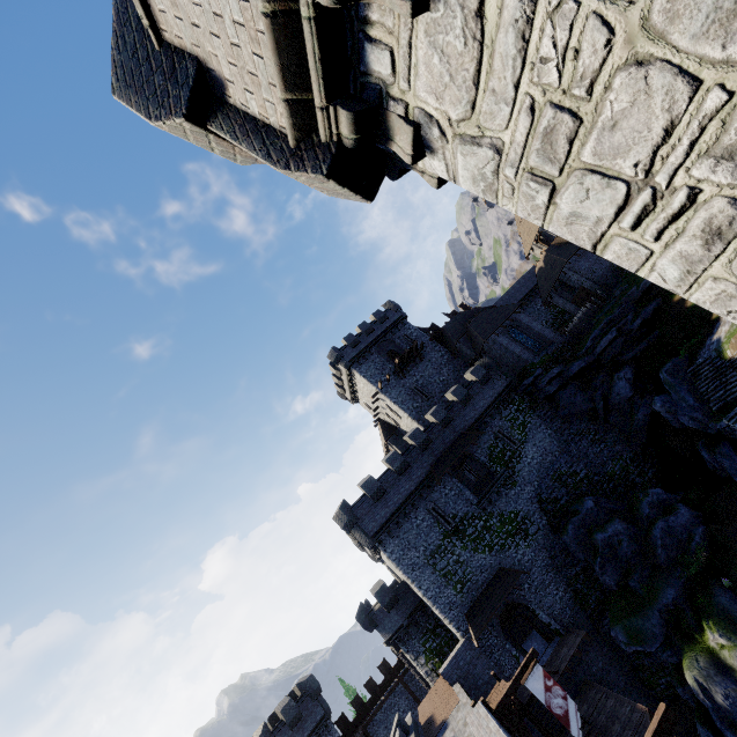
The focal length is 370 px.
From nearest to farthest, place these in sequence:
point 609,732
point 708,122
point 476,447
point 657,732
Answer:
point 708,122 < point 657,732 < point 609,732 < point 476,447

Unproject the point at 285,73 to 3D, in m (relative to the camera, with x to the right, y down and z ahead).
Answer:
(-0.72, -2.55, 3.22)

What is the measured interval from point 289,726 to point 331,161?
45157mm

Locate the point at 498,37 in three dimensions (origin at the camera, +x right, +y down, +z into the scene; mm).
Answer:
(790, -2006, 2252)

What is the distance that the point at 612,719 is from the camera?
66.4ft

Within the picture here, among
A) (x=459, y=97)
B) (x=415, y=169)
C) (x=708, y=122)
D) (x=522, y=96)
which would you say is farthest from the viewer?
(x=415, y=169)

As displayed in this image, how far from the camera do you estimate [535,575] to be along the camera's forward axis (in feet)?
91.8

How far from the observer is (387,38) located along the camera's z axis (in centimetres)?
277

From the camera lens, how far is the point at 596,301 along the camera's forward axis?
37140 millimetres

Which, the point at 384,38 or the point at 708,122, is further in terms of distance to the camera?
the point at 384,38

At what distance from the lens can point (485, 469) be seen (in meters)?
32.6

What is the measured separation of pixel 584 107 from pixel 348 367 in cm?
4239

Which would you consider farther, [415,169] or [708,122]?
[415,169]

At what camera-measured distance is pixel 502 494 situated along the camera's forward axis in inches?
1214

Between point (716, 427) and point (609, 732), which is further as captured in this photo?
point (716, 427)

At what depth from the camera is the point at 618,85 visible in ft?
6.54

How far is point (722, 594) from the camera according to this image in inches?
831

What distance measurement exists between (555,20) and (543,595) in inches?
1326

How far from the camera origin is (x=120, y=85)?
4903mm

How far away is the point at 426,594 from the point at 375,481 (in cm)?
898

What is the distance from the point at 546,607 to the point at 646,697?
7131mm

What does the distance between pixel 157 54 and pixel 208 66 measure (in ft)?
3.23

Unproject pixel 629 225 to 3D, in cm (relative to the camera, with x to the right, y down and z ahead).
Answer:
(170, -93, 239)
